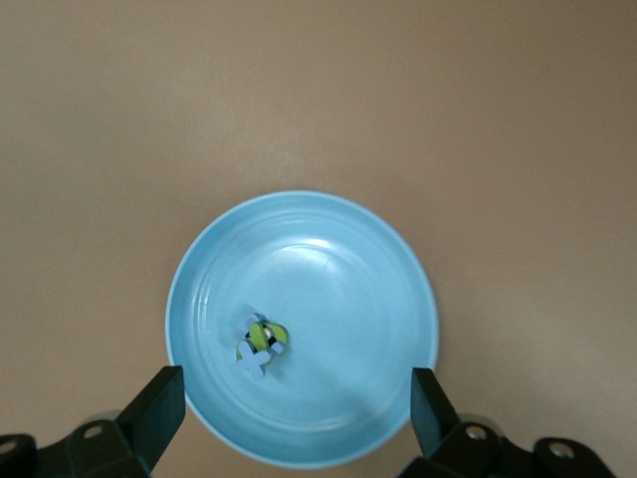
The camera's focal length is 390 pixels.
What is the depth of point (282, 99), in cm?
31.4
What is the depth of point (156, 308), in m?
0.321
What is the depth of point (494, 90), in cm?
29.5
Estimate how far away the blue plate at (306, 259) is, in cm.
28.5
